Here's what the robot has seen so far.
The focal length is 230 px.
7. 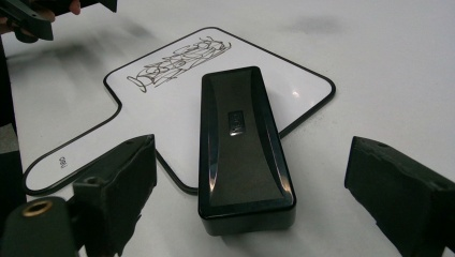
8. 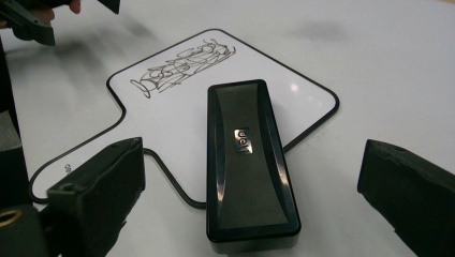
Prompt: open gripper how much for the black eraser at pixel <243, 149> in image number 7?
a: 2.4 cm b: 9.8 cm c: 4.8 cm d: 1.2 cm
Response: c

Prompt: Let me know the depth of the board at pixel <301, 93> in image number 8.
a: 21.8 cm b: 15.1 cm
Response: a

